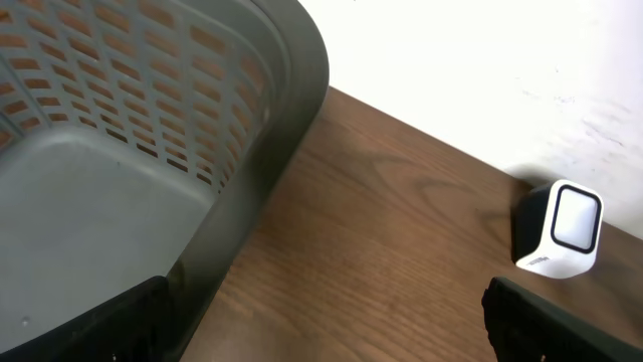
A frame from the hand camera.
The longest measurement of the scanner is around fourteen centimetres.
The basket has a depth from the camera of thirty-seven centimetres.
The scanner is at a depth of forty-four centimetres.
